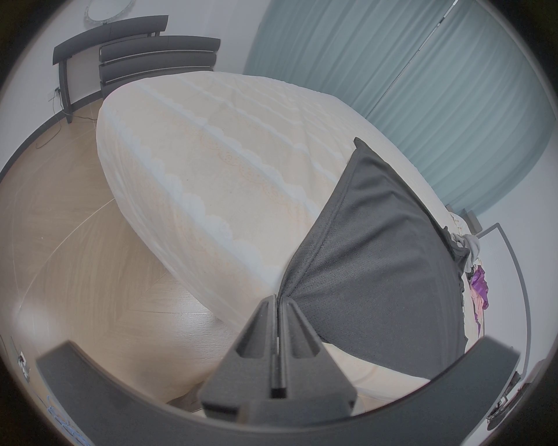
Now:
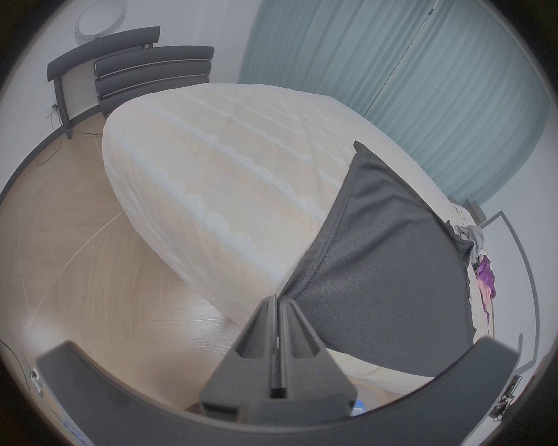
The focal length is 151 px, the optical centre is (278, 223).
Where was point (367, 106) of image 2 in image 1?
[370, 109]
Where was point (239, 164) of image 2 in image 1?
[225, 146]
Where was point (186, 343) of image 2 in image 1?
[169, 335]
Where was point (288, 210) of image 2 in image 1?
[274, 196]
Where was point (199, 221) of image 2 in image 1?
[175, 202]
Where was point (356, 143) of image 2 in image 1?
[356, 139]
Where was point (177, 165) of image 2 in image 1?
[161, 144]
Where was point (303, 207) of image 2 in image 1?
[291, 195]
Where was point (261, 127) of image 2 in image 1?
[256, 114]
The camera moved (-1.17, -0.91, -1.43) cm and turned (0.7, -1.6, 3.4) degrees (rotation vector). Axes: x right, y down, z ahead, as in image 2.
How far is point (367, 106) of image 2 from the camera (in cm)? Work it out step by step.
Same point in image 1: (370, 109)
Lens distortion: too large to triangulate
Depth by eye ≈ 108.0 cm
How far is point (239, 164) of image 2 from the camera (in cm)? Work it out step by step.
Same point in image 1: (225, 146)
Lens distortion: too large to triangulate
Depth by eye ≈ 15.8 cm
